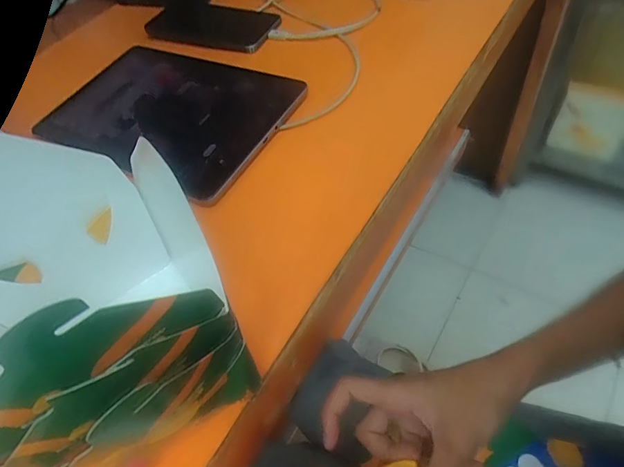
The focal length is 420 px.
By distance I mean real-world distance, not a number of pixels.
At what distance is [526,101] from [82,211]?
1177 mm

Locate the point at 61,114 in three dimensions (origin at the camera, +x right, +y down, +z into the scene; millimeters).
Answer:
(-267, -127, 447)

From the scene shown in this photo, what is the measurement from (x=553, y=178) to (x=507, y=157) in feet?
0.464

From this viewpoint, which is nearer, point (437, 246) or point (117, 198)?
point (117, 198)

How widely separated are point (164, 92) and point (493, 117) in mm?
996

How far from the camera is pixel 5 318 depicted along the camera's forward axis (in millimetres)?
220

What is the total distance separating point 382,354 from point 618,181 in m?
0.823

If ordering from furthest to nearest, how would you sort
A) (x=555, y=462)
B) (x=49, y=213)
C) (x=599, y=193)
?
(x=599, y=193) > (x=555, y=462) > (x=49, y=213)

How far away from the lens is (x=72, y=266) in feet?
0.771

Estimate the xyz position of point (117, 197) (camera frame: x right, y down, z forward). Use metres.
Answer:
(-0.106, -0.020, 0.228)

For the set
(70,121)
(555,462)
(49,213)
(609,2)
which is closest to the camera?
(49,213)

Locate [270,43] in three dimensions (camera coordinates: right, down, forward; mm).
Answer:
(-49, -223, 490)

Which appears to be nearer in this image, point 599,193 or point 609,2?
point 609,2

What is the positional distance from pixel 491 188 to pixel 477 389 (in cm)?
114.7

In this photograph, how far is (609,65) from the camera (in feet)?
3.351

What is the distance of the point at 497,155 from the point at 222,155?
3.644 ft

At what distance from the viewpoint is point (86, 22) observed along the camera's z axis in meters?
0.608

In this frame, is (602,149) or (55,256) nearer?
(55,256)

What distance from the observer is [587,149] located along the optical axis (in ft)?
4.020

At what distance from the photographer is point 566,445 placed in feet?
1.288

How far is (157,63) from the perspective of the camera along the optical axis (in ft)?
1.574

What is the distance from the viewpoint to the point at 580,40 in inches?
37.23

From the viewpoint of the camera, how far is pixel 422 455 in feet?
0.970
